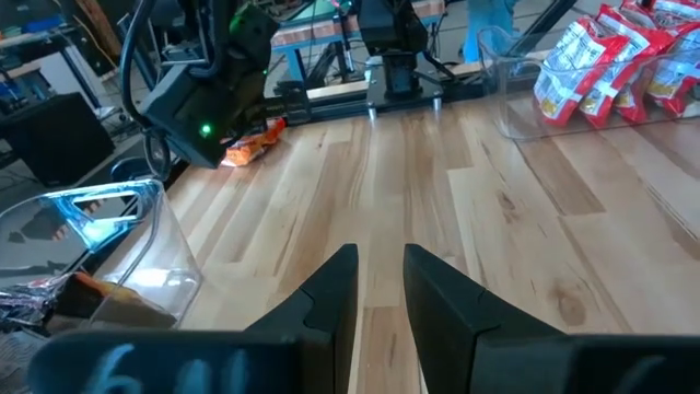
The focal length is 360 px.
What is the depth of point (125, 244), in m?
0.44
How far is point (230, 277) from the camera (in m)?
0.35
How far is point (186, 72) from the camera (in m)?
0.28
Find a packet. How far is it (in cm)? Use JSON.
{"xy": [588, 47], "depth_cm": 39.0}
